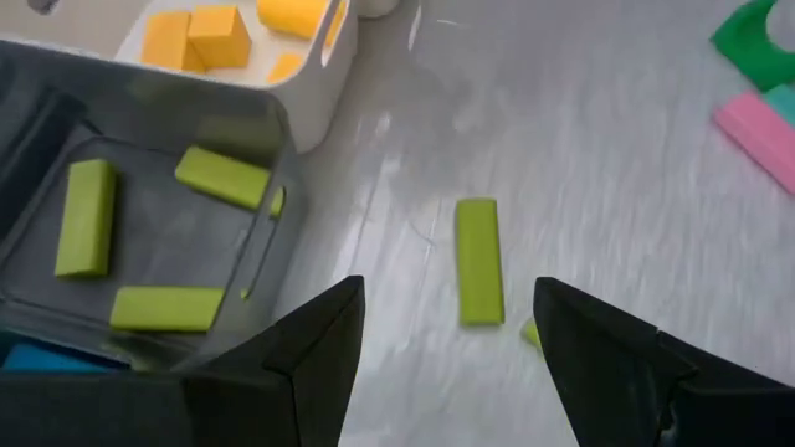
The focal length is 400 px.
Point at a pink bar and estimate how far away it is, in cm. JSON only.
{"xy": [752, 123], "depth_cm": 26.5}
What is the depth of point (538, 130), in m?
0.284
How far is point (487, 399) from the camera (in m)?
0.226
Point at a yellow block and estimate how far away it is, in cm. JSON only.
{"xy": [169, 51], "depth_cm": 27.0}
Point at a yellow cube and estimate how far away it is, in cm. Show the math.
Pixel: (219, 37)
Edges: (188, 36), (249, 36)
Size in pixels = 249 − 188 = 61 px
True size ≈ 4.1 cm
Depth = focal length × true size / size in pixels = 400 × 4.1 / 61 = 26.9 cm
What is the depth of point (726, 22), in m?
0.290
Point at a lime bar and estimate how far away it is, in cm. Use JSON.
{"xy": [83, 243], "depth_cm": 24.2}
